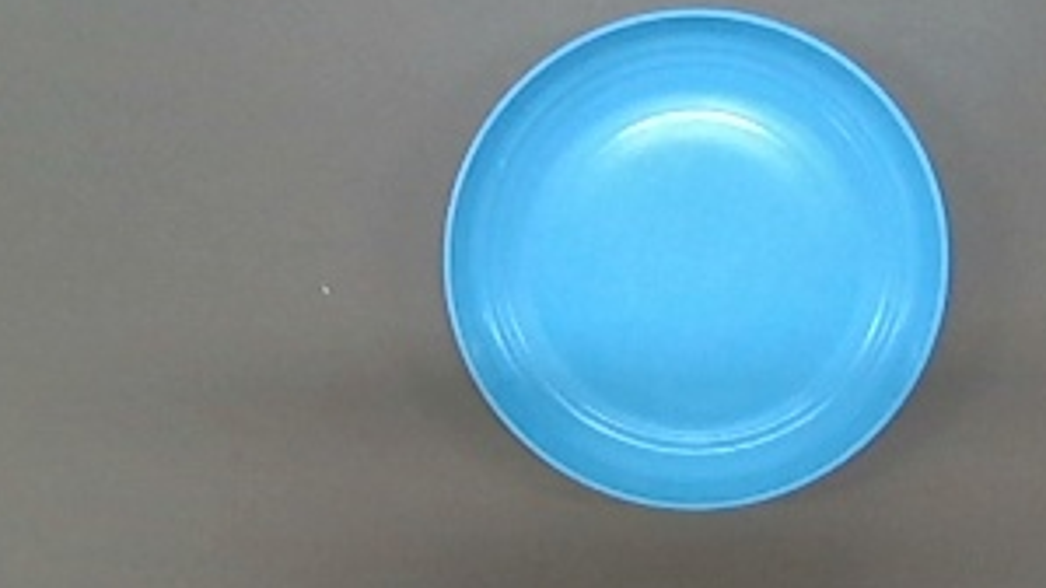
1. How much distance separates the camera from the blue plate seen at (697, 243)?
Maybe 21.5 in.
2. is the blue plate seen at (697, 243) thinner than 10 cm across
nope
